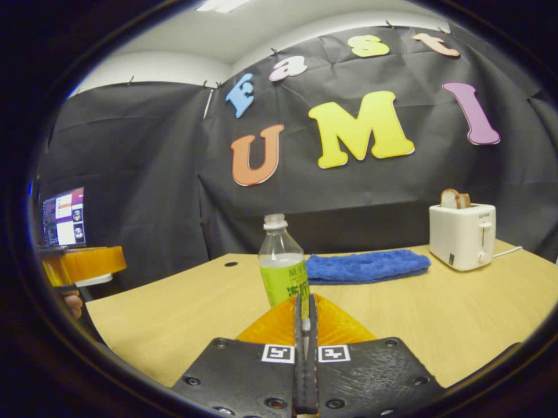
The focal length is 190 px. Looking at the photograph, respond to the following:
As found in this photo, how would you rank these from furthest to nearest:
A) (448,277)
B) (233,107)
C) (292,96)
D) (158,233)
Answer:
(233,107) → (158,233) → (292,96) → (448,277)

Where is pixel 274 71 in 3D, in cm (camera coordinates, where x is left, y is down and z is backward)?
(7.2, -91.5, -82.5)

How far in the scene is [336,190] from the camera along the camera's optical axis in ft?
2.047

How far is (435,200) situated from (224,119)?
1.187 m

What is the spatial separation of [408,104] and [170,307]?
3.322 feet

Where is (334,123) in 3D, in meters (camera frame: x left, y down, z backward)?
(-0.200, -0.372, -0.628)

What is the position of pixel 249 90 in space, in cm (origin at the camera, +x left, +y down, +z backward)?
(21.6, -81.4, -92.8)

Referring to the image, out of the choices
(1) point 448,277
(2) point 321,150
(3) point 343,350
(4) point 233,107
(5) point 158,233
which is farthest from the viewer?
(4) point 233,107

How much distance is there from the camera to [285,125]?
29.97 inches

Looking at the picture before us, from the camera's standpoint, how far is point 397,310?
0.753ft

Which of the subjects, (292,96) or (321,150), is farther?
(292,96)

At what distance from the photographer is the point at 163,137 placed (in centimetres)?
95.0

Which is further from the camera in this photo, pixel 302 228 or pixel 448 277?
pixel 302 228

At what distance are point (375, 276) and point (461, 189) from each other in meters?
0.426

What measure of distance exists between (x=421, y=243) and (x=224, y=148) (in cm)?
106.0

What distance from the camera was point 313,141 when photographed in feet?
2.236

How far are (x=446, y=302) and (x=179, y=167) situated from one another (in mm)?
1280

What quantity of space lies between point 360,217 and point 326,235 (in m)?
0.143

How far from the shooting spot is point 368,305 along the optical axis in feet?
0.913

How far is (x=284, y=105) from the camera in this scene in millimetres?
772

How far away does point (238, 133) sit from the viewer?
36.84 inches

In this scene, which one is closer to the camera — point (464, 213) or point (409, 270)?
point (464, 213)

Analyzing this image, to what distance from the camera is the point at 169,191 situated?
0.929 m
